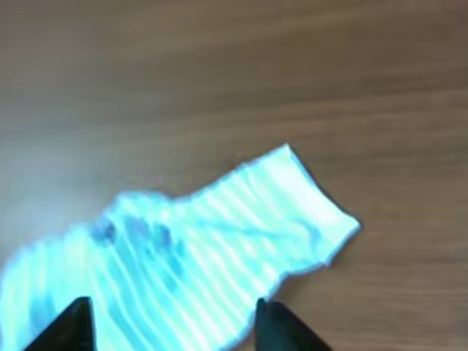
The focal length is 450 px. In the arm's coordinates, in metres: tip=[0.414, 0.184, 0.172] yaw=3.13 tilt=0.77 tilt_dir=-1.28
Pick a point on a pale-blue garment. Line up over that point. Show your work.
Pale-blue garment: pixel (177, 261)
Spot straight below the gripper: (274, 303)
Gap right in the image ≈ -0.053 m
Gap up in the image ≈ 0.023 m
Image right, in the arm's axes = (cos(yaw), sin(yaw)) = (cos(3.13), sin(3.13)) = (-1.000, 0.012)
Image up, in the arm's axes = (-sin(yaw), cos(yaw)) = (-0.012, -1.000)
Move = gap right × image right + gap up × image up = -0.053 × (-1.000, 0.012) + 0.023 × (-0.012, -1.000) = (0.053, -0.024) m
Target = tip + move = (0.414, 0.184) + (0.053, -0.024) = (0.467, 0.160) m
Length of the move = √(0.053² + (-0.024)²) = 0.058 m
Lined up before the move (within 0.02 m)? 0.058 ≥ 0.02, so no
